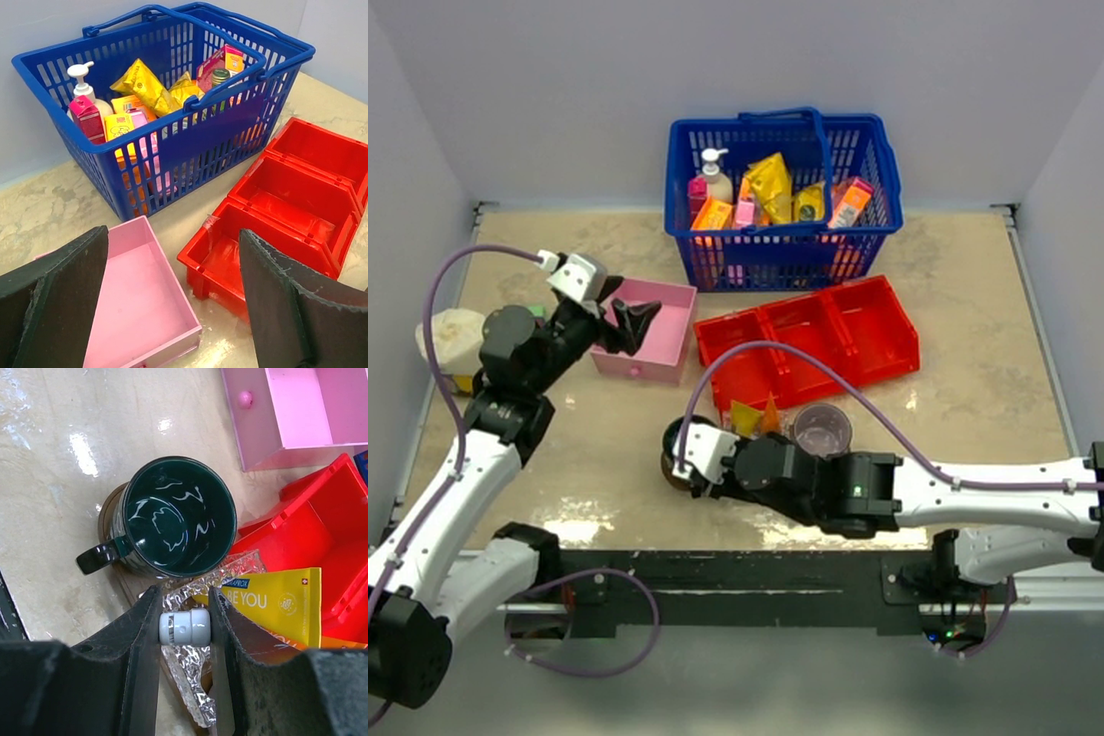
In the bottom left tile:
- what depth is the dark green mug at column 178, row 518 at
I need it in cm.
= 29.1
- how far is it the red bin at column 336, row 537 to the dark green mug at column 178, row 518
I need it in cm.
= 24.3
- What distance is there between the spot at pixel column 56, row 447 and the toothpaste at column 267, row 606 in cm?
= 24.7
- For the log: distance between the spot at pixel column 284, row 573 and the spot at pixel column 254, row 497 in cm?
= 20.6
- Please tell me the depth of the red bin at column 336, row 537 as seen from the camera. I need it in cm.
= 40.8
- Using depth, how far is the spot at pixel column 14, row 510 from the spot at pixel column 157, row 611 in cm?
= 22.7
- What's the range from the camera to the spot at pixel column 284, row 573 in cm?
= 18.9
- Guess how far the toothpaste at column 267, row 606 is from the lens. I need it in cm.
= 19.8
